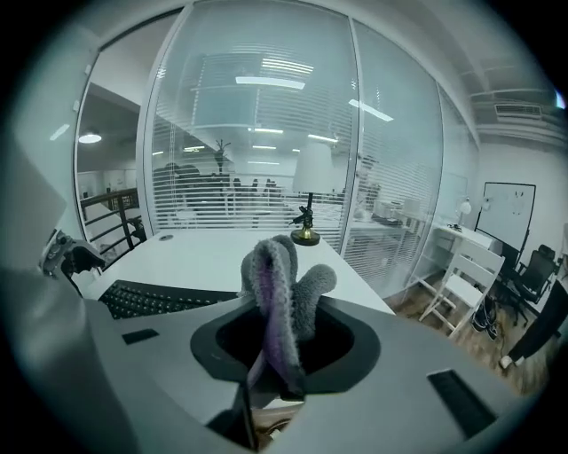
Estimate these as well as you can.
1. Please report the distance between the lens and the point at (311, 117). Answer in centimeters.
52.4 centimeters
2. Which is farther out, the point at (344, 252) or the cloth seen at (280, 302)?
The point at (344, 252)
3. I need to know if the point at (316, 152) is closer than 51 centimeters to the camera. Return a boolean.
True
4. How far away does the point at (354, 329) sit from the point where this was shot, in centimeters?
5.1 centimeters
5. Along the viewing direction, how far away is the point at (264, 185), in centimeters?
60.6 centimeters
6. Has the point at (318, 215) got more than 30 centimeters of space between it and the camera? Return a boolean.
True
